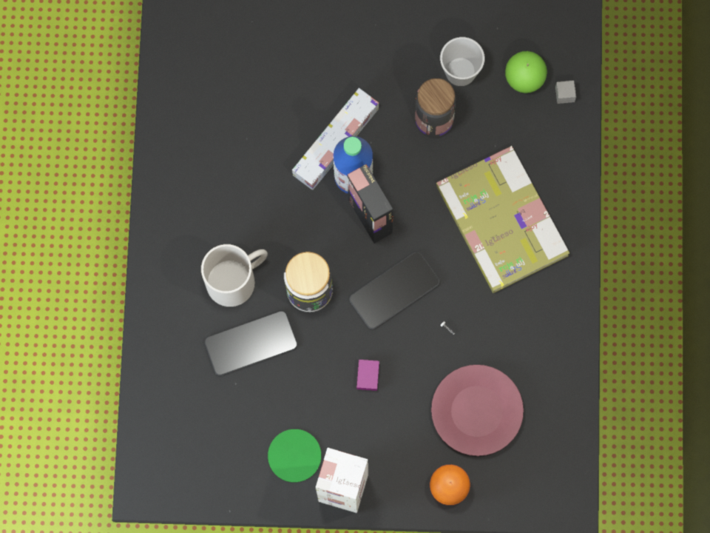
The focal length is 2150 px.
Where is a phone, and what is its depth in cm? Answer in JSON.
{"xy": [251, 343], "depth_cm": 383.8}
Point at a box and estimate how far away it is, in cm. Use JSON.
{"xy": [342, 480], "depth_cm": 359.3}
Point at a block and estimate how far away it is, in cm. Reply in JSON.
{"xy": [367, 374], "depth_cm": 381.2}
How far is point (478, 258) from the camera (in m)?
3.857
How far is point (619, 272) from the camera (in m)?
4.696
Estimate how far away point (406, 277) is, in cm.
386.3
